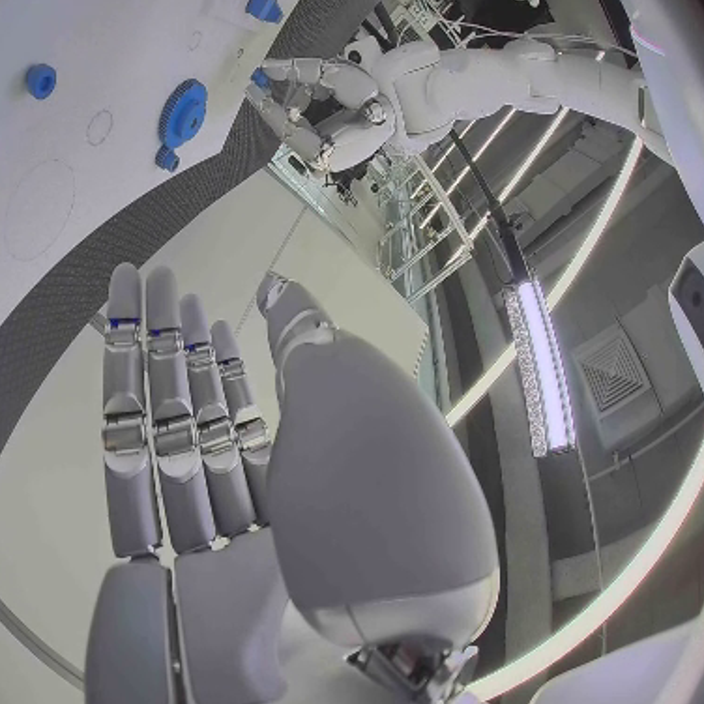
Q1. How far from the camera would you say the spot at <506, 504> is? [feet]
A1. 6.1ft.

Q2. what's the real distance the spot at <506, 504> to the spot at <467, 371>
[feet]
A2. 4.0ft.

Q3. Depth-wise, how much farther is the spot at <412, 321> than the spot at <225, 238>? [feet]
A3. 1.8ft.

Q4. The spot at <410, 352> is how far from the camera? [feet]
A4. 5.2ft.

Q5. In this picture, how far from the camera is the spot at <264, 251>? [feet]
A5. 3.7ft.

